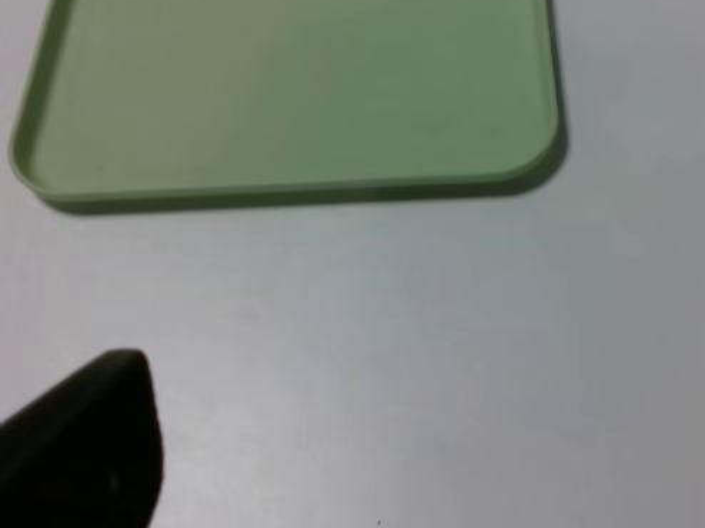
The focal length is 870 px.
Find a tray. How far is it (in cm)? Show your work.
Pixel: (303, 22)
Edges: (46, 25), (548, 25)
Size in the image = 548 - 46 = 502 px
Actual size ≈ 27.5 cm
Depth = focal length * actual size / size in the image = 870 * 27.5 / 502 = 47.7 cm
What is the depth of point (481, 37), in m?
0.464
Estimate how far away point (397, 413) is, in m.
0.355
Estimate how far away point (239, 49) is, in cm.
46.9
